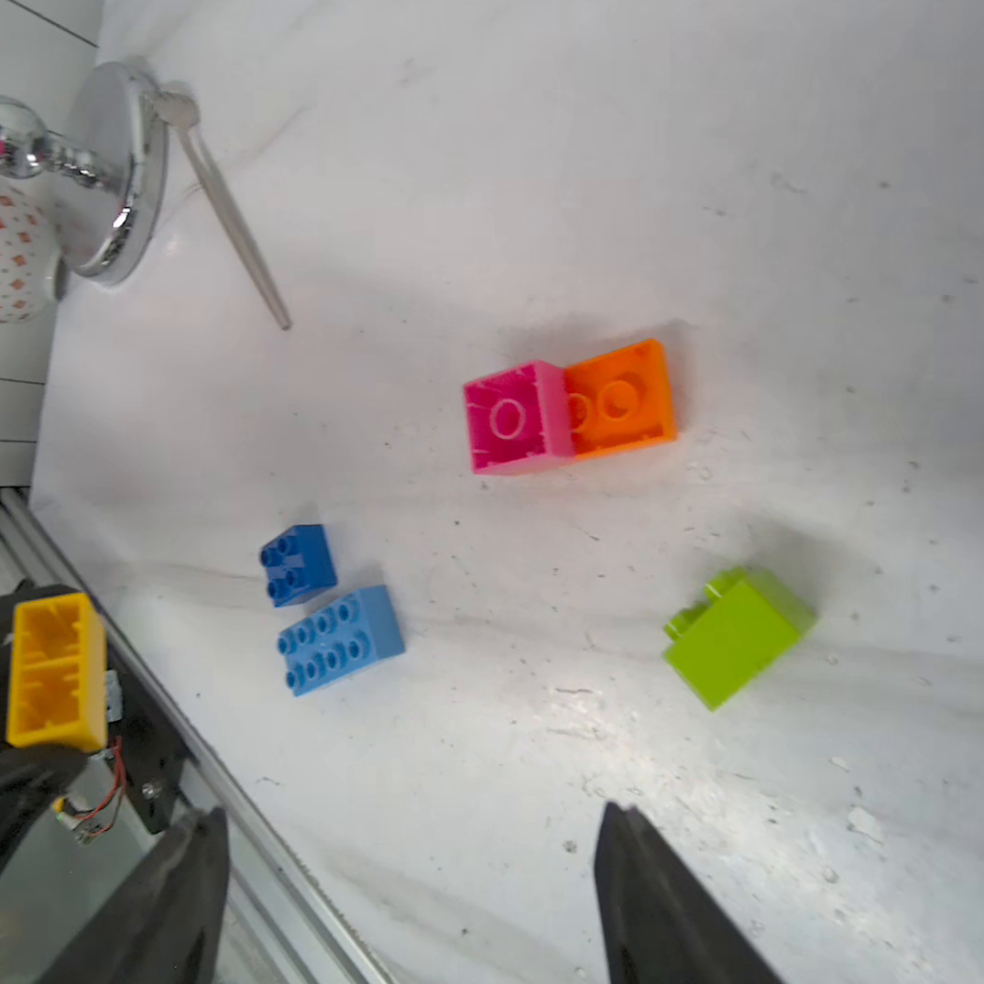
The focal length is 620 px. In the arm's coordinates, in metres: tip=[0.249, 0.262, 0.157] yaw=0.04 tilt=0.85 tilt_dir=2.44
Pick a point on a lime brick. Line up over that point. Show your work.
Lime brick: at (738, 634)
Where the gripper would land: (692, 683)
Gap right in the picture ≈ 0.021 m
Gap up in the picture ≈ 0.020 m
Picture right, in the arm's axes = (cos(yaw), sin(yaw)) = (cos(0.04), sin(0.04)) = (0.999, 0.040)
Picture up, in the arm's axes = (-sin(yaw), cos(yaw)) = (-0.040, 0.999)
Move = gap right · picture right + gap up · picture up = 0.021 · (0.999, 0.040) + 0.020 · (-0.040, 0.999) = (0.020, 0.021) m
New position = tip + move = (0.249, 0.262) + (0.020, 0.021) = (0.269, 0.283) m
Distance to move = √(0.020² + 0.021²) = 0.029 m
Already lined up (within 0.02 m)? 0.029 ≥ 0.02, so no
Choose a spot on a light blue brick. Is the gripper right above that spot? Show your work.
Light blue brick: at (340, 651)
Where the gripper would land: (692, 683)
Gap right in the picture ≈ -0.147 m
Gap up in the picture ≈ -0.005 m, ignoring height (the point only appears above the landing spot because of the viewpoint)
Picture right, in the arm's axes = (cos(yaw), sin(yaw)) = (cos(0.04), sin(0.04)) = (0.999, 0.040)
Picture up, in the arm's axes = (-sin(yaw), cos(yaw)) = (-0.040, 0.999)
Move = gap right · picture right + gap up · picture up = -0.147 · (0.999, 0.040) + (-0.005) · (-0.040, 0.999) = (-0.147, -0.011) m
New position = tip + move = (0.249, 0.262) + (-0.147, -0.011) = (0.102, 0.251) m
Distance to move = √((-0.147)² + (-0.011)²) = 0.147 m
Lined up (within 0.02 m)? 0.147 ≥ 0.02, so no
